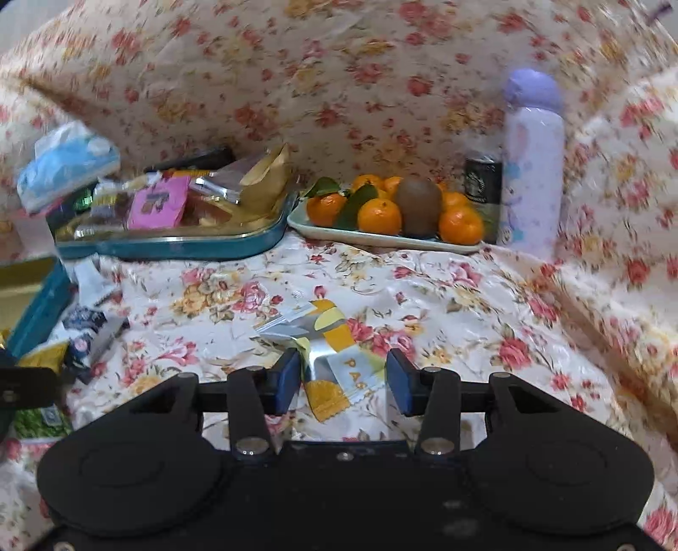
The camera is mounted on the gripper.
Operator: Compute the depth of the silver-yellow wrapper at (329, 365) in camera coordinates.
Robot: About 15.6 cm
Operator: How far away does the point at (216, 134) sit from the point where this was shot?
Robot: About 36.7 cm
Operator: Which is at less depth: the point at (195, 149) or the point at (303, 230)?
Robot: The point at (303, 230)
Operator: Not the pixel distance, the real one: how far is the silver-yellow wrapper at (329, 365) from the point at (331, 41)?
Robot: About 31.5 cm
